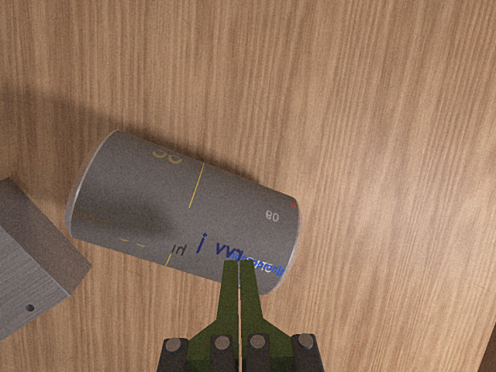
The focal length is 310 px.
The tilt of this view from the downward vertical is 16 degrees.
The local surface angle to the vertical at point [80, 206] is 86 degrees.
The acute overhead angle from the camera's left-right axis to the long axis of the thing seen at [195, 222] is 23 degrees.
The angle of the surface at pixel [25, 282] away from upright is 90 degrees.
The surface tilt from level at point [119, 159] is 47 degrees.
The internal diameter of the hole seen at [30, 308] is 5 mm.
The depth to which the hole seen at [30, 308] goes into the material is 4 mm.
